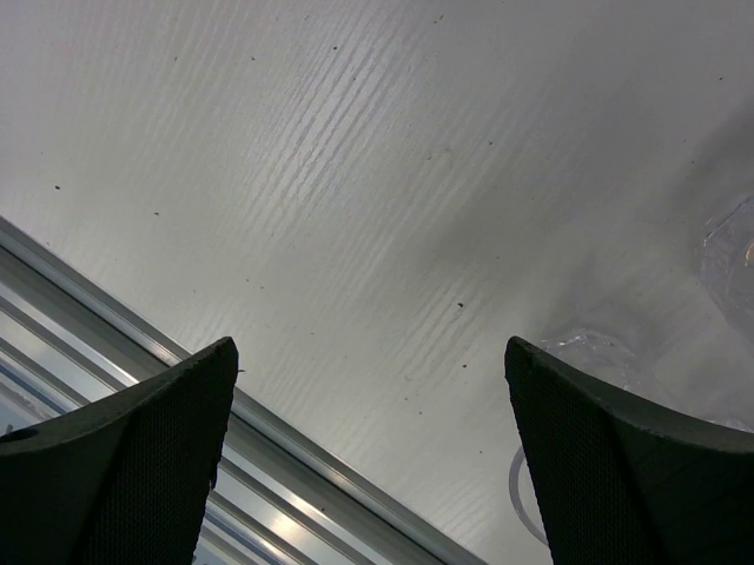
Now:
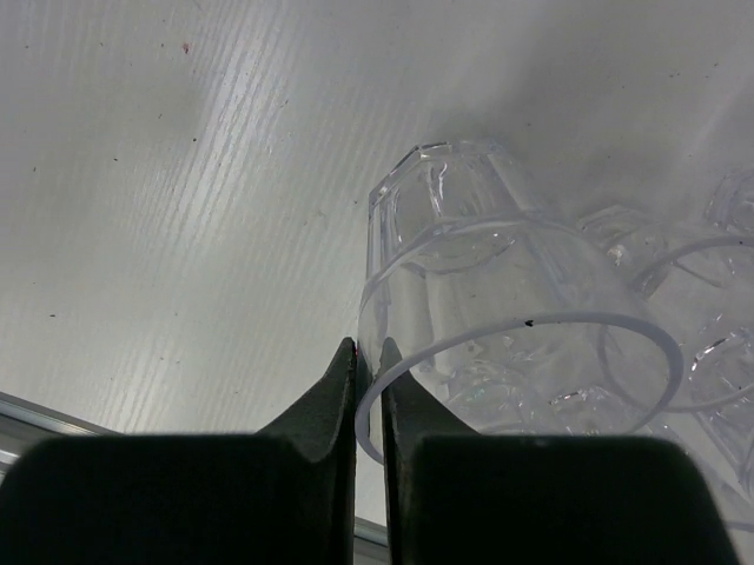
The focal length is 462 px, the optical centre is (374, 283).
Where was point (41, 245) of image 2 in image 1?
[163, 137]
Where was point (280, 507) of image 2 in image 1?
on the gripper
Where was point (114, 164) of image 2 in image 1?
[251, 62]
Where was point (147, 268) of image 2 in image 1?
[256, 180]
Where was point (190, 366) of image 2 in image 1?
[272, 294]
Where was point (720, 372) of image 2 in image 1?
out of view
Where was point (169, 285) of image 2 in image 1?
[272, 201]
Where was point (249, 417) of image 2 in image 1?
[318, 363]
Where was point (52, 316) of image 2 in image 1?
[155, 213]
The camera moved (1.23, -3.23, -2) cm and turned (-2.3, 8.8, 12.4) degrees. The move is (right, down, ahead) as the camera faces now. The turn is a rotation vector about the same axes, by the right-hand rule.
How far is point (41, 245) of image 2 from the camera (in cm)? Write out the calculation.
Match in image 1: (163, 137)
Lens distortion: small
Corrected for the turn = (163, 137) rotated by (2.3, -8.8, -12.4) degrees = (34, 164)
Parallax in y = 164 − 245 = -81 px
Pixels from centre = 164 − 283 = -119 px
Depth = (focal length × move down − pixels from centre × move ahead) / parallax = (462 × (-3.23) − (-119) × (-2)) / (-81) = (-1492.26 − 238) / (-81) = -1730.26 / (-81) = 21.4 cm
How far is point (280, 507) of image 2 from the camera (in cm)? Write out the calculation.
Match in image 1: it moves with the camera, so can't triangulate
Depth ≈ 3.9 cm
